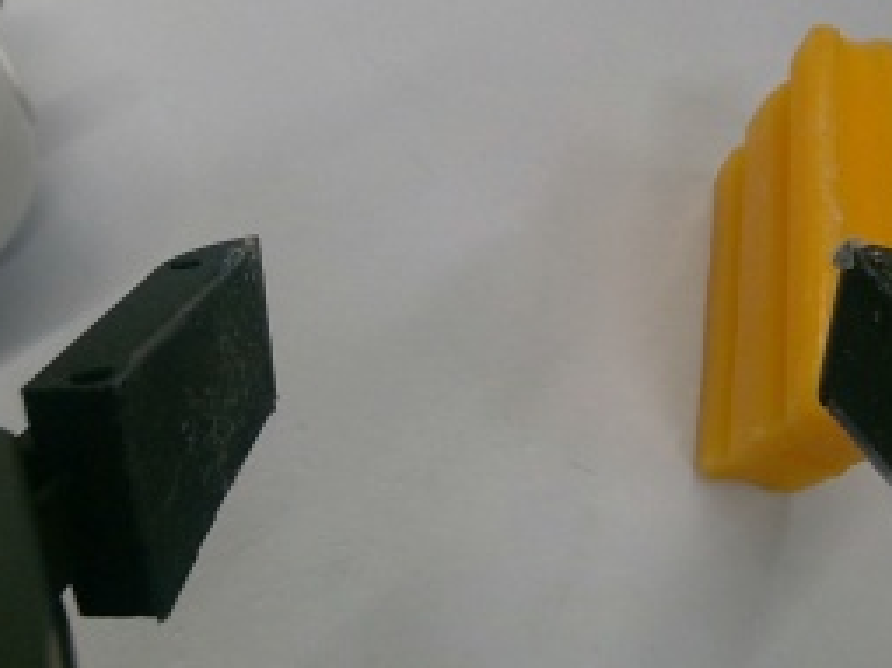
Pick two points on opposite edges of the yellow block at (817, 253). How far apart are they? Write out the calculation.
Physical size ~ 12.0 cm
Opposite edges: (800, 486), (835, 29)
Size in pixels = sqrt((835 - 800)**2 + (486 - 29)**2) = 458 px
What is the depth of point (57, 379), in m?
0.071
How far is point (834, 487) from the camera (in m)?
0.215
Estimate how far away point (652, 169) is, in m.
0.258
